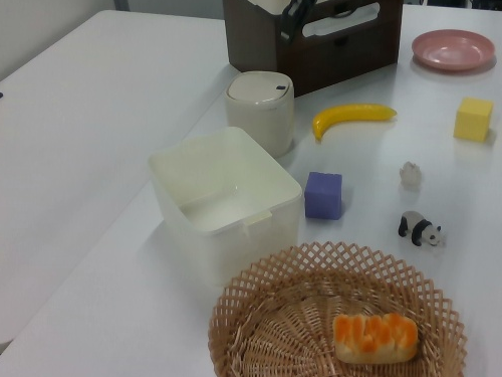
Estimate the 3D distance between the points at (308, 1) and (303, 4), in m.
0.024
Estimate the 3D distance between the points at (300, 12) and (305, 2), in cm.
2.6
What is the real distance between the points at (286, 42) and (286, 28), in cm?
4.4
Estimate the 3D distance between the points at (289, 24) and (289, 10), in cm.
3.0
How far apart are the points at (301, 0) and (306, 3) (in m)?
0.015
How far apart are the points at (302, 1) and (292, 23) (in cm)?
4.1
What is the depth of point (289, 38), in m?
1.128
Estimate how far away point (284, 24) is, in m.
1.092
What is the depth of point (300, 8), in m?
1.059
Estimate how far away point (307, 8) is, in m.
1.074
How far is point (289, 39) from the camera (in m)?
1.129
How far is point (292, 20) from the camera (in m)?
1.053
